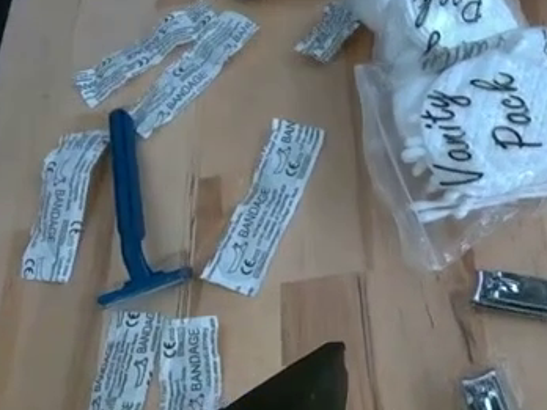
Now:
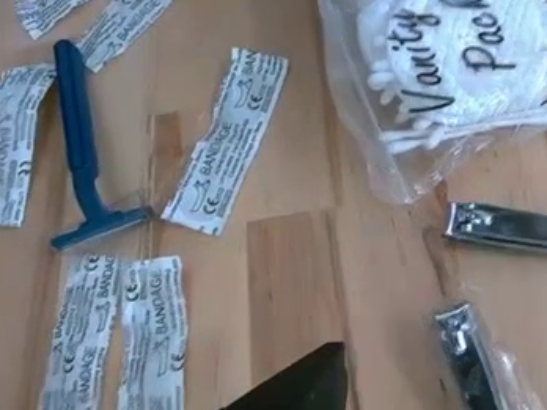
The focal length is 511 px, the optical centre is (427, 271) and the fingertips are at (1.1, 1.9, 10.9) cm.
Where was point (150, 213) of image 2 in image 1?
[189, 273]
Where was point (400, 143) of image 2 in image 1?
[430, 213]
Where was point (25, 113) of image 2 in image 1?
[79, 176]
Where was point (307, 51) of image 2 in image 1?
[343, 123]
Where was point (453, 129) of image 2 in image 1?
[481, 200]
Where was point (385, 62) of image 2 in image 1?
[419, 138]
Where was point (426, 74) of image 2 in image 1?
[457, 151]
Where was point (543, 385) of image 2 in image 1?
out of view
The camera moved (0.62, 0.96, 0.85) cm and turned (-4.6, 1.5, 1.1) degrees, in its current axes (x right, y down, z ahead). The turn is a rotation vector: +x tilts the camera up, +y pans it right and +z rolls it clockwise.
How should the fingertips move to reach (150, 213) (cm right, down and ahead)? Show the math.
Match in image 1: (189, 273)
Lens distortion: small
Without the rotation = (189, 273) rotated by (4.6, -1.5, -1.1) degrees = (172, 236)
Parallax in y = 236 - 213 = 23 px
Pixels from centre = 236 - 271 = -35 px
Depth = (focal length × move down - pixels from centre × move ahead) / parallax = (511 × 0.96 - (-35) × 0.85) / 23 = (490.56 - (-29.75)) / 23 = 520.31 / 23 = 22.6 cm
Right of the camera ≈ -12.4 cm
Down from the camera ≈ -2.6 cm
From the fingertips = (right, down, depth) - fingertips = (-12.4, -2.6, 22.6) - (1.1, 1.9, 10.9) = (-13.5, -4.5, 11.7) cm
Between the fingers? no
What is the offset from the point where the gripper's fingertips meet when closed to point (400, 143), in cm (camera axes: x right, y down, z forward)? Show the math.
Match in image 1: (430, 213)
Lens distortion: small
Without the rotation = (430, 213) rotated by (4.6, -1.5, -1.1) degrees = (415, 171)
Parallax in y = 171 - 143 = 28 px
Pixels from centre = 171 - 271 = -100 px
Depth = (focal length × move down - pixels from centre × move ahead) / parallax = (511 × 0.96 - (-100) × 0.85) / 28 = (490.56 - (-85)) / 28 = 575.56 / 28 = 20.6 cm
Right of the camera = (x - centre x) × depth / focal length = (400 - 427) × 20.6 / 511 = -1.1 cm
Down from the camera = (y - centre y) × depth / focal length = (143 - 271) × 20.6 / 511 = -5.2 cm
From the fingertips = (right, down, depth) - fingertips = (-1.1, -5.2, 20.6) - (1.1, 1.9, 10.9) = (-2.2, -7.1, 9.7) cm
Between the fingers? no
